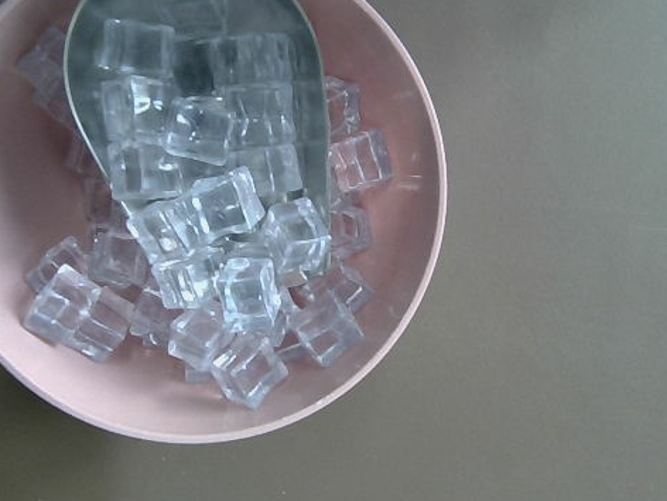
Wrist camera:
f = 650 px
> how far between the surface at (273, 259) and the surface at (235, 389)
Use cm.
6.1
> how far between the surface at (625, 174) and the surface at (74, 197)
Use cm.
30.6
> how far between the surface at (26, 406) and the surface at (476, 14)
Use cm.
32.4
